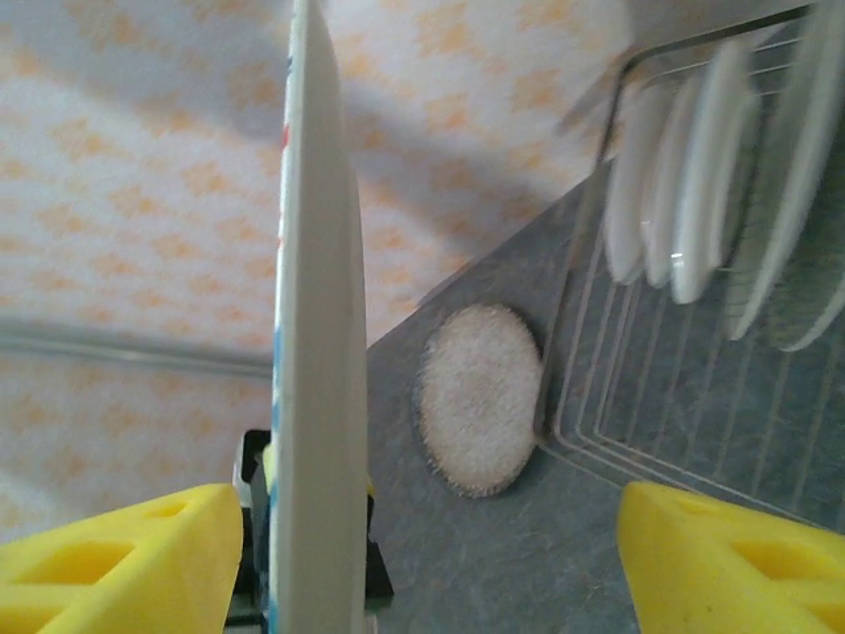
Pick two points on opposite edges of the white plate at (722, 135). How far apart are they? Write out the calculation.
Actual size ≈ 19.0 cm
Opposite edges: (686, 303), (743, 45)
Size in the image = √((743 − 686)² + (303 − 45)²) = 264 px
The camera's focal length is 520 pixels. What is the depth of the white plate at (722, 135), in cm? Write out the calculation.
Depth = focal length × actual size ÷ size in the image = 520 × 19.0 ÷ 264 = 37.4 cm
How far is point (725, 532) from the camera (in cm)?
7.0
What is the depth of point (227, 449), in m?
0.903
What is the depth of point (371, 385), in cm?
98.7
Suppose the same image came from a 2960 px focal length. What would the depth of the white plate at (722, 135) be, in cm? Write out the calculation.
Depth = focal length × actual size ÷ size in the image = 2960 × 19.0 ÷ 264 = 213.0 cm
